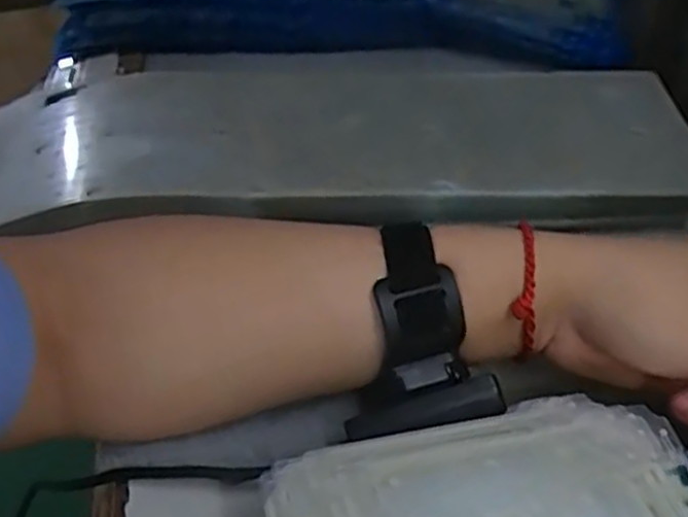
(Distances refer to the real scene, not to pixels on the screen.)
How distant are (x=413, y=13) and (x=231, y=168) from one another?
27.3cm

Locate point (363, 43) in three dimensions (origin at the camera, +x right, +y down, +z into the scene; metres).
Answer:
(0.017, -0.183, 0.633)

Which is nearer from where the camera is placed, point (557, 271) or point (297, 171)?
point (557, 271)

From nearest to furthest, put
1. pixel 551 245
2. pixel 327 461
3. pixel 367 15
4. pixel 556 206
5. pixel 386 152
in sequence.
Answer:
pixel 327 461 → pixel 551 245 → pixel 556 206 → pixel 386 152 → pixel 367 15

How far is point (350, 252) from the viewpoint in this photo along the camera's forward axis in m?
0.328

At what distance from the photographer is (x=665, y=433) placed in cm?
29.9

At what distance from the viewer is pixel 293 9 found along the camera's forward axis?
0.616m

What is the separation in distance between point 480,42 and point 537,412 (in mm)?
362

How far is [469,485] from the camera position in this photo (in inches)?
10.94

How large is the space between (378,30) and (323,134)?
212 millimetres

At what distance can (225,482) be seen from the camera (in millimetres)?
337

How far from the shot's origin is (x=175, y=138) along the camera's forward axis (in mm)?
438

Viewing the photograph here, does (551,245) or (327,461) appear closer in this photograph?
(327,461)

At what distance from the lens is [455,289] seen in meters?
0.323

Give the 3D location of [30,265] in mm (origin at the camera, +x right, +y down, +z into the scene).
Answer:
(-132, 3, 315)

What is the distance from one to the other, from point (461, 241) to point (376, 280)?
1.68 inches

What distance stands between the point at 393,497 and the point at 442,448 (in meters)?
0.029

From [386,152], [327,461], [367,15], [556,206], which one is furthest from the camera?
[367,15]

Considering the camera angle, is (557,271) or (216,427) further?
(216,427)

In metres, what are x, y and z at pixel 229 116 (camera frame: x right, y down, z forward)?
(-0.068, -0.085, 0.446)

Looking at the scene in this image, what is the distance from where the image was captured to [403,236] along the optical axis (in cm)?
33.8

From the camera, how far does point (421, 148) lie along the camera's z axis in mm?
476

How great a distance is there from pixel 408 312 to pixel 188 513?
131mm
